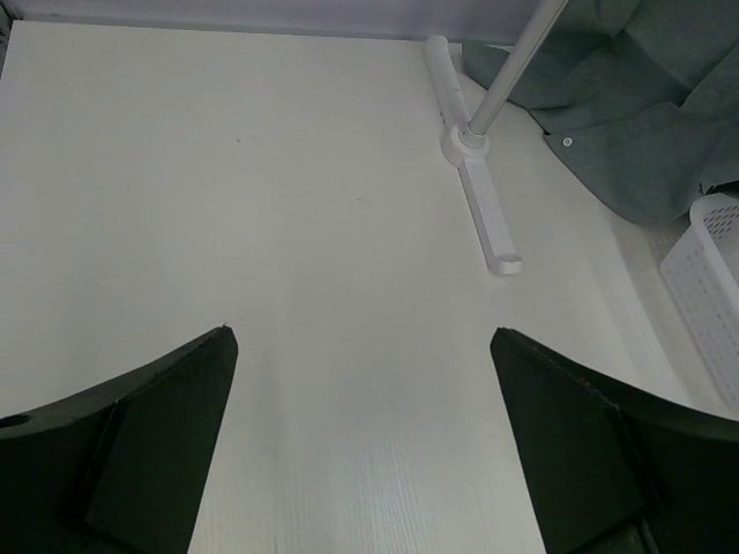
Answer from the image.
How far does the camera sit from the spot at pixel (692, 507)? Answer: 6.1 cm
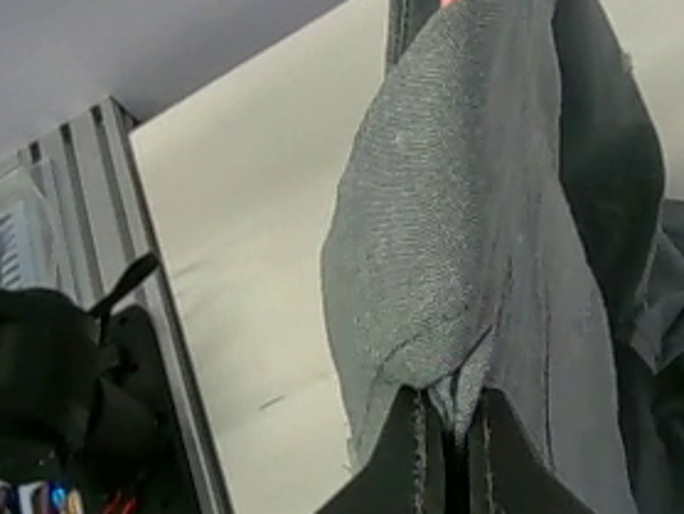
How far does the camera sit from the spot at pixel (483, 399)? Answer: 12.7 cm
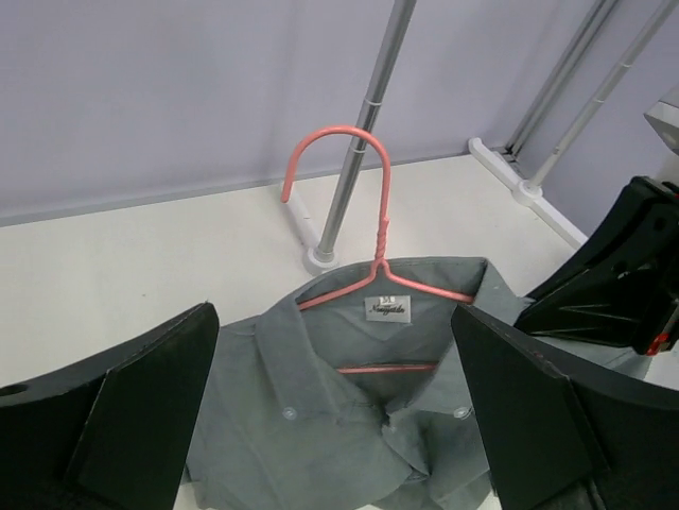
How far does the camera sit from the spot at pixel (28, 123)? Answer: 56.8 cm
